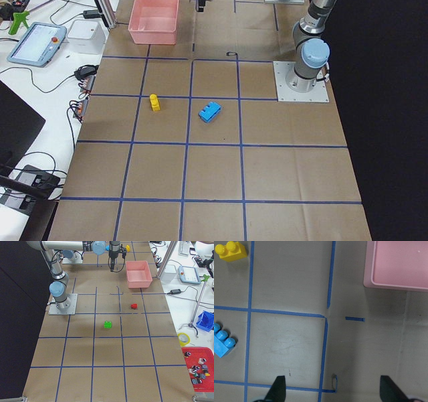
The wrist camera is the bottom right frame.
Operator: What horizontal-and-vertical displacement aligns the gripper with the yellow block near (231, 251)? (Unit: cm)
Robot: 25.8 cm to the left and 21.6 cm up.
Operator: Should the hand be moved left or right to match up with the blue block near (222, 341)?
Robot: Left.
Operator: Forward gap along the approach axis between gripper tips and the yellow block near (231, 251)? (Unit: cm)
Robot: 27.8 cm.
Operator: If the hand keeps moving straight where it points, how far until the fingertips are level with the blue block near (222, 341)? (Unit: cm)
Robot: 29.6 cm.
